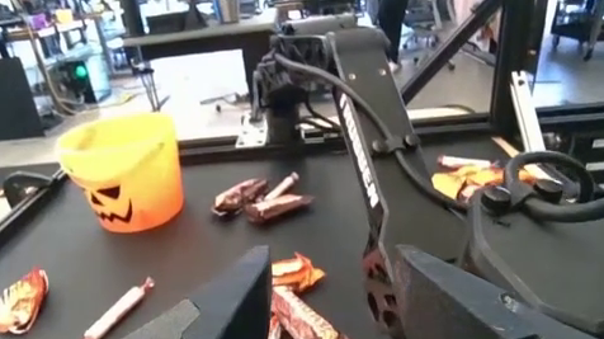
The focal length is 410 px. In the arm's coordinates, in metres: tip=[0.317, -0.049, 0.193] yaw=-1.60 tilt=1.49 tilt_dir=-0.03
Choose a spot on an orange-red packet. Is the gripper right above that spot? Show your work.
Orange-red packet: at (19, 304)
Where the gripper would land: below the image
Offset right in the image ~ -0.289 m
Offset up in the image ~ 0.220 m
Image right, in the arm's axes = (cos(yaw), sin(yaw)) = (cos(-1.60), sin(-1.60)) = (-0.029, -1.000)
Image up, in the arm's axes = (-sin(yaw), cos(yaw)) = (1.000, -0.029)
Move = offset right * image right + offset up * image up = -0.289 * (-0.029, -1.000) + 0.220 * (1.000, -0.029) = (0.228, 0.283) m
Goal = tip + move = (0.317, -0.049) + (0.228, 0.283) = (0.545, 0.234) m
Length of the move = sqrt(0.228**2 + 0.283**2) = 0.363 m
Lined up (within 0.02 m)? 0.363 >= 0.02, so no
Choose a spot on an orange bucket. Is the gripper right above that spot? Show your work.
Orange bucket: at (118, 152)
Where the gripper would land: below the image
Offset right in the image ~ -0.213 m
Offset up in the image ~ 0.345 m
Image right, in the arm's axes = (cos(yaw), sin(yaw)) = (cos(-1.60), sin(-1.60)) = (-0.029, -1.000)
Image up, in the arm's axes = (-sin(yaw), cos(yaw)) = (1.000, -0.029)
Move = offset right * image right + offset up * image up = -0.213 * (-0.029, -1.000) + 0.345 * (1.000, -0.029) = (0.351, 0.203) m
Goal = tip + move = (0.317, -0.049) + (0.351, 0.203) = (0.668, 0.154) m
Length of the move = sqrt(0.351**2 + 0.203**2) = 0.405 m
Lined up (within 0.02 m)? 0.405 >= 0.02, so no
